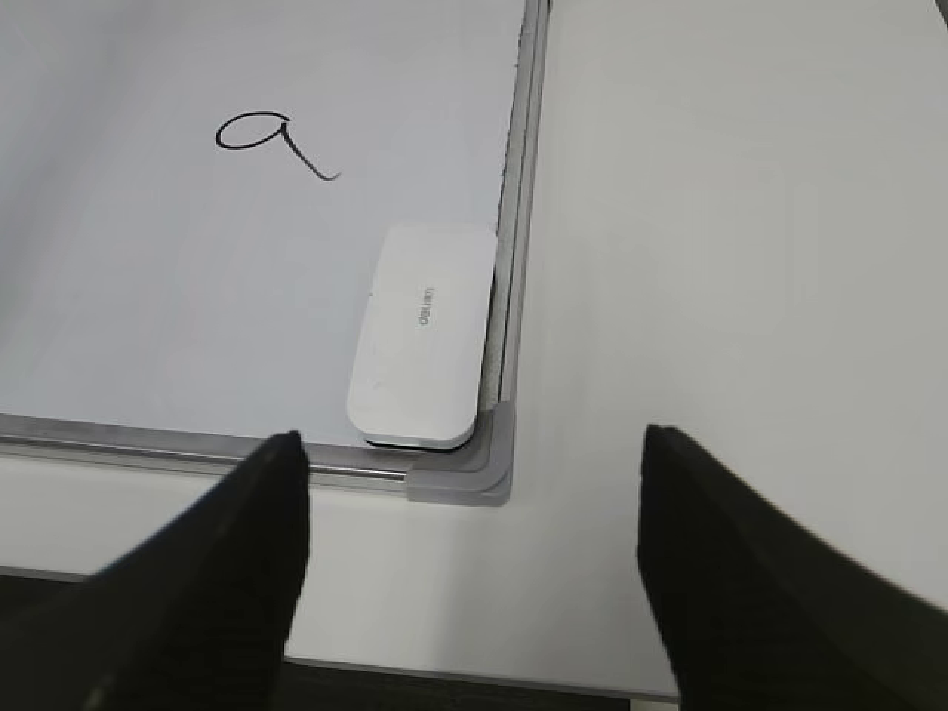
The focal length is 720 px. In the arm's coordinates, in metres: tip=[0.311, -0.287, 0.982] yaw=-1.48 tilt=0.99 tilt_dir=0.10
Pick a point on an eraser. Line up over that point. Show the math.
Eraser: pixel (422, 334)
Going straight down, the gripper lands at: (465, 663)
Offset right in the picture ≈ -0.020 m
Offset up in the picture ≈ 0.147 m
Picture right, in the arm's axes = (cos(yaw), sin(yaw)) = (cos(-1.48), sin(-1.48)) = (0.091, -0.996)
Picture up, in the arm's axes = (-sin(yaw), cos(yaw)) = (0.996, 0.091)
Move = offset right × picture right + offset up × picture up = -0.020 × (0.091, -0.996) + 0.147 × (0.996, 0.091) = (0.145, 0.033) m
New position = tip + move = (0.311, -0.287) + (0.145, 0.033) = (0.456, -0.254) m
Length of the move = √(0.145² + 0.033²) = 0.149 m
Lined up before moving (within 0.02 m)? 0.149 ≥ 0.02, so no
